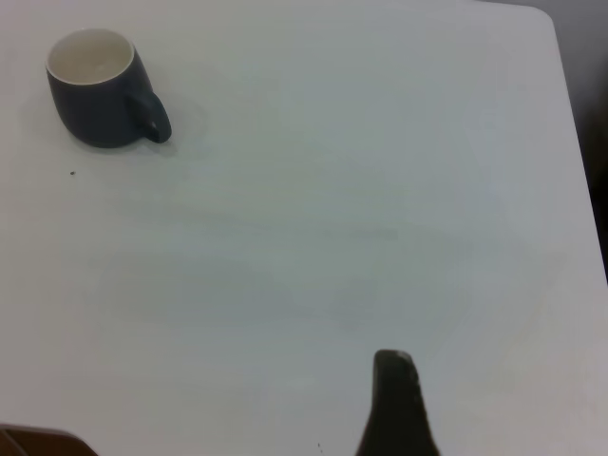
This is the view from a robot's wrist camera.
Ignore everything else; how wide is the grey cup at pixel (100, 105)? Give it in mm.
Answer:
Around 95 millimeters, I'd say.
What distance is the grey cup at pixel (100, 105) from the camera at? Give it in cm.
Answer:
I'd estimate 54 centimeters.
